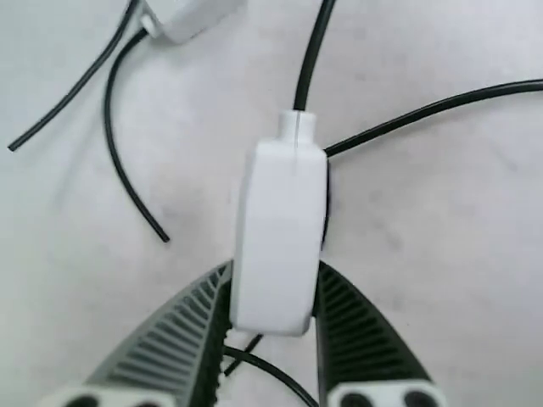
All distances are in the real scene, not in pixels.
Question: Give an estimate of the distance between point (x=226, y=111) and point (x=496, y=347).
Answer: 17.4 cm.

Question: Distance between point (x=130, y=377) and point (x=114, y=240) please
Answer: 14.6 cm.

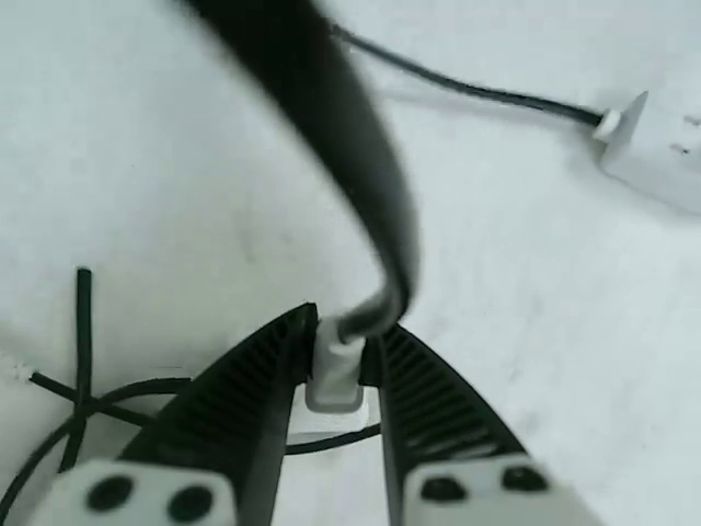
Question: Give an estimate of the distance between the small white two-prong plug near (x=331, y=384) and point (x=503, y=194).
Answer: 10.5 cm.

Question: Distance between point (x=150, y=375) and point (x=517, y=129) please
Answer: 16.4 cm.

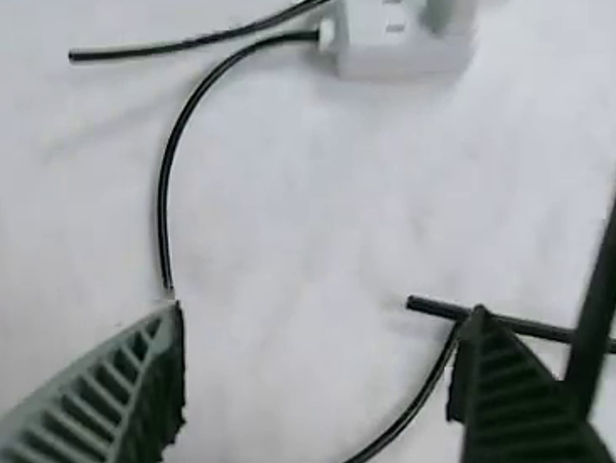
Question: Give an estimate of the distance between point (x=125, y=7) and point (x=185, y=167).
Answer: 7.2 cm.

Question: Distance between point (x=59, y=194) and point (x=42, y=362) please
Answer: 5.8 cm.

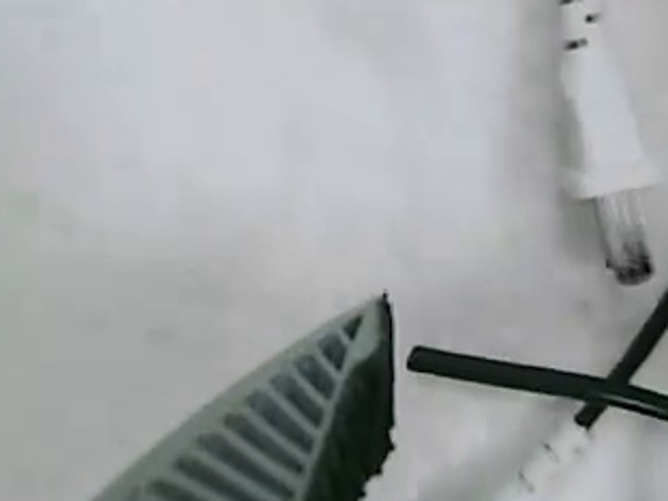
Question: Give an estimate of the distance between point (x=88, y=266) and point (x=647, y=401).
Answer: 10.9 cm.

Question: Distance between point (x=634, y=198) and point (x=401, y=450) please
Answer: 6.7 cm.

